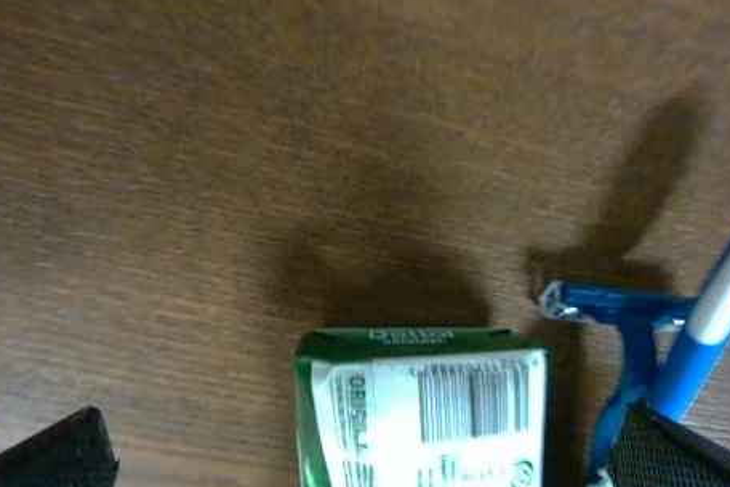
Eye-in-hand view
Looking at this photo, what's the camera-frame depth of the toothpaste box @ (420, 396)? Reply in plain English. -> It's about 4.3 inches away.
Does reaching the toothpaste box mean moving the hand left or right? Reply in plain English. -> Right, judging by the image.
